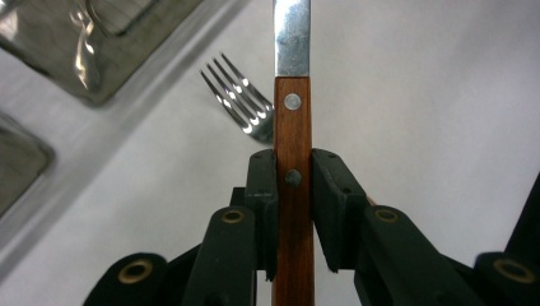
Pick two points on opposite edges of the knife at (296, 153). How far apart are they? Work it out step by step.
Real size ≈ 1.1 cm
Endpoints: (275, 153), (310, 153)
Apparent size = 310 − 275 = 35 px
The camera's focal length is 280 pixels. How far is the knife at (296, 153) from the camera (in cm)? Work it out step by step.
Depth = focal length × real size ÷ apparent size = 280 × 1.1 ÷ 35 = 8.8 cm
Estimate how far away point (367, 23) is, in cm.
19.4
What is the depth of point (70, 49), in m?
0.122
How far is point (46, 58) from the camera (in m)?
0.116
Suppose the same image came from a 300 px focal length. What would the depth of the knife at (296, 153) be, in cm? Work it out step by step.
Depth = focal length × real size ÷ apparent size = 300 × 1.1 ÷ 35 = 9.4 cm
